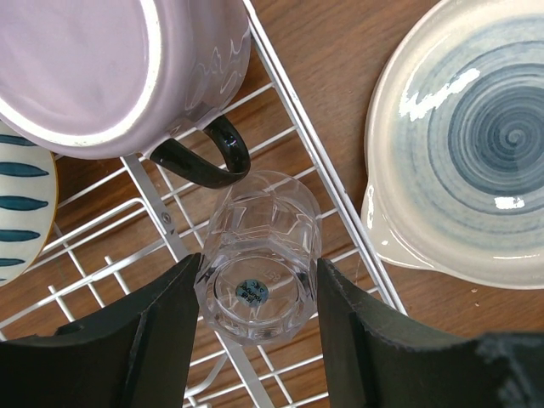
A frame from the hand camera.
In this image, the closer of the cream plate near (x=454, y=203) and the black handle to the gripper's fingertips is the black handle.
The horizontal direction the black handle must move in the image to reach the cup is right.
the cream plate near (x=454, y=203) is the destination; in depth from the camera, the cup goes farther
